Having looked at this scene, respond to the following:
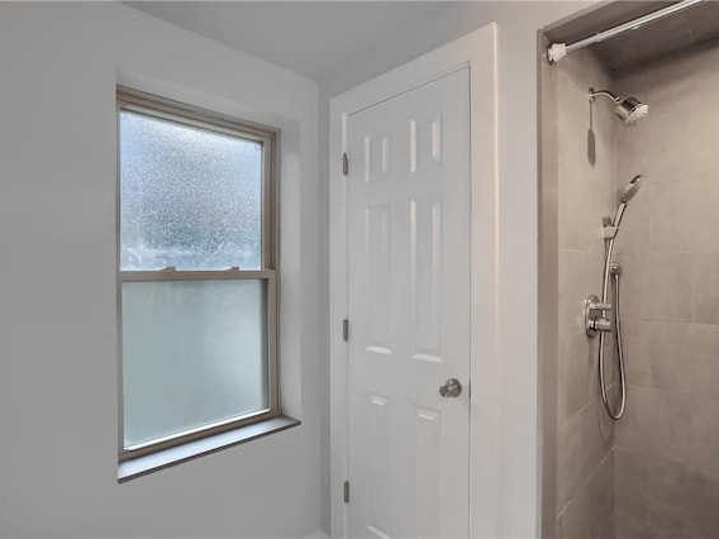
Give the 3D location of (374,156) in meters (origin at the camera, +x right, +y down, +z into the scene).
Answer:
(0.06, -0.49, 1.78)

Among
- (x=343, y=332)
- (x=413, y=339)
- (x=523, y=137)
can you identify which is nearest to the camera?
(x=523, y=137)

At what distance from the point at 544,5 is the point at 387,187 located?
2.62ft

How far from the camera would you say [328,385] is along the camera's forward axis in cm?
206

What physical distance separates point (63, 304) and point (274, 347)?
98 cm

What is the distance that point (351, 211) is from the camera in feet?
6.19

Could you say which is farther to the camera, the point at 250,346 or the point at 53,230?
the point at 250,346

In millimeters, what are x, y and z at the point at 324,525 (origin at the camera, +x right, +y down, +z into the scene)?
(-172, 1279, 2064)

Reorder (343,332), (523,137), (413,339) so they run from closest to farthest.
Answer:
(523,137), (413,339), (343,332)

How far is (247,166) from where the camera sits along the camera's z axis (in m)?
2.11

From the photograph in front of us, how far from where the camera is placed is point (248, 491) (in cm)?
184

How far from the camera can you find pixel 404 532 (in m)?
1.68

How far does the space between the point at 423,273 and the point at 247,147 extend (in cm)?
116

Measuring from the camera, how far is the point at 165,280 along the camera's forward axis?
1779mm

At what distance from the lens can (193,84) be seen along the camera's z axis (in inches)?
66.9

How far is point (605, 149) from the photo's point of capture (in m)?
1.81

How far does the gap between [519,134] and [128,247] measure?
1.56m

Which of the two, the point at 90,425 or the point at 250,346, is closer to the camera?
the point at 90,425

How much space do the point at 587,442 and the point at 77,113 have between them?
7.43 ft

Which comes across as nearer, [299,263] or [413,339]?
[413,339]

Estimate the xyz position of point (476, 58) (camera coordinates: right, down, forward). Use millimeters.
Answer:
(403, -724, 1413)

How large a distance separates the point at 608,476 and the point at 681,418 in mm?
416

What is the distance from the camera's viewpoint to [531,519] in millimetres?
1296
